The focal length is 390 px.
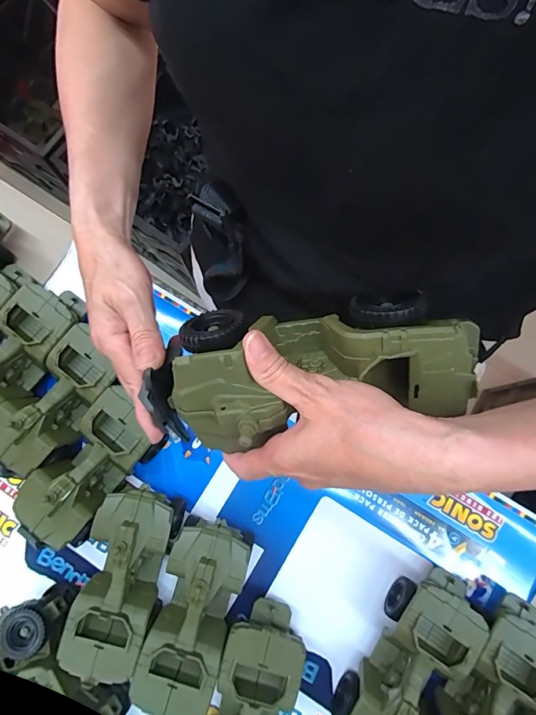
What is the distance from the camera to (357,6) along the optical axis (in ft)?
0.44

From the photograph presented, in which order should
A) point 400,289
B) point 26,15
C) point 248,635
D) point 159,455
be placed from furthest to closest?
point 26,15 > point 159,455 > point 248,635 > point 400,289

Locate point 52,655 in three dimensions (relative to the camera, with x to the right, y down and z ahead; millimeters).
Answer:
(-210, 291, 386)

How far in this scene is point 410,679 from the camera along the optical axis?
1.234 ft

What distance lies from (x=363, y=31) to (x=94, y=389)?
1.323 feet

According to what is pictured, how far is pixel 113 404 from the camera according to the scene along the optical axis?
0.43 metres

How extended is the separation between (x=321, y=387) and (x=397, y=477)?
0.06 m

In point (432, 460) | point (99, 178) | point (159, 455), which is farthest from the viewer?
point (159, 455)

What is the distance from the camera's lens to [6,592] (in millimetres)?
454

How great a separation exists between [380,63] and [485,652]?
0.49 metres

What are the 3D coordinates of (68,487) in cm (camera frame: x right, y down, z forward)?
(-20.4, 13.4, 40.6)

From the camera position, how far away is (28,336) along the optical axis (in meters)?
0.47

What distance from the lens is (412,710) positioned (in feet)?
1.18

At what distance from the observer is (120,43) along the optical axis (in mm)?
308

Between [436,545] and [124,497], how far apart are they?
0.36m

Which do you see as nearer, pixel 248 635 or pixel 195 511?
pixel 248 635

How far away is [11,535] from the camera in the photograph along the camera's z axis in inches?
18.43

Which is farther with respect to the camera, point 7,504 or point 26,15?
point 26,15

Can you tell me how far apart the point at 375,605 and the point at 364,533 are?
81 millimetres

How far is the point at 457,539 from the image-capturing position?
459 millimetres

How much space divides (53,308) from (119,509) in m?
0.24

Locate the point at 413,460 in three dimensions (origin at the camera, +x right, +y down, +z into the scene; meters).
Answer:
(0.067, 0.047, 0.178)
